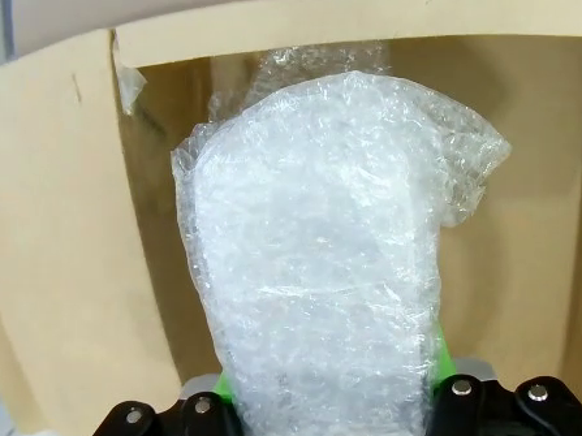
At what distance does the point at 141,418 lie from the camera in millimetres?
101

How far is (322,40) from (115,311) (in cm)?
12.0

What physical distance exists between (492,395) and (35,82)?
17.2 cm

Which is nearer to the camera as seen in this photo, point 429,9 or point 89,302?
point 429,9

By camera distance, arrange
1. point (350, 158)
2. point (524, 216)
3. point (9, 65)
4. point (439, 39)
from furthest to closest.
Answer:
point (524, 216), point (439, 39), point (9, 65), point (350, 158)

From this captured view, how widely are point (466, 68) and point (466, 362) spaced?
0.134m

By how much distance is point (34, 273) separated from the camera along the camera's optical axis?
186mm

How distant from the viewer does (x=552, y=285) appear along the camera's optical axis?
22.2cm

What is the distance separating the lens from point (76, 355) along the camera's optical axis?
193 mm

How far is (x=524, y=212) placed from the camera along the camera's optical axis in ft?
0.693

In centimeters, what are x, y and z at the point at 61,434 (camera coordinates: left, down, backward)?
(14.4, 13.3, -24.9)

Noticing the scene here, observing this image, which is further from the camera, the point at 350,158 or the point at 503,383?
the point at 503,383

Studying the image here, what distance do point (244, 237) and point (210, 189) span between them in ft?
0.039

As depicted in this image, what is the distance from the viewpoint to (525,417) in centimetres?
8.9

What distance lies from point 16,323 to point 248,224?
0.651 ft

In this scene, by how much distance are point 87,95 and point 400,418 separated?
12.9 centimetres

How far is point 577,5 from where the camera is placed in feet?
0.328

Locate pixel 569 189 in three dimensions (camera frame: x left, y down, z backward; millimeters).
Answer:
(-136, -13, -203)

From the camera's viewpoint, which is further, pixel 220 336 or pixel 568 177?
pixel 568 177

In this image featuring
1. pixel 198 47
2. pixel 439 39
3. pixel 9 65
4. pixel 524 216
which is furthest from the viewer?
pixel 524 216

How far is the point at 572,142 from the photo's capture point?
0.196 m

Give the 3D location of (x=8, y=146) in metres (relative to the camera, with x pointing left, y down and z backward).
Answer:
(0.115, -0.028, -0.166)

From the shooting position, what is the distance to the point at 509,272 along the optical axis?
0.223 metres
